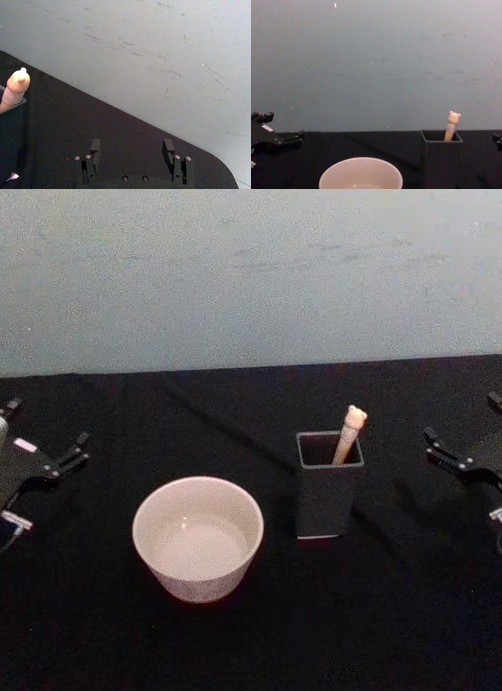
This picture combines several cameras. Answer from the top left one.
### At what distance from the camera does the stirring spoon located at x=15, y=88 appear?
141 mm.

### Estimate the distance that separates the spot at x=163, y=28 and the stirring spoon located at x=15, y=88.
318 mm.

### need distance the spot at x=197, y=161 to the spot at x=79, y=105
327 mm.

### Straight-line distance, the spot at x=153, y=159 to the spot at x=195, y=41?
275 mm.

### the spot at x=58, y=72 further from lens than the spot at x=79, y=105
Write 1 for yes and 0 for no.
1

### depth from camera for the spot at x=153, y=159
332 mm.

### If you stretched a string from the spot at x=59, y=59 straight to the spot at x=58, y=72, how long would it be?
42 mm.

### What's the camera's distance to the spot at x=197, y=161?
375 mm.

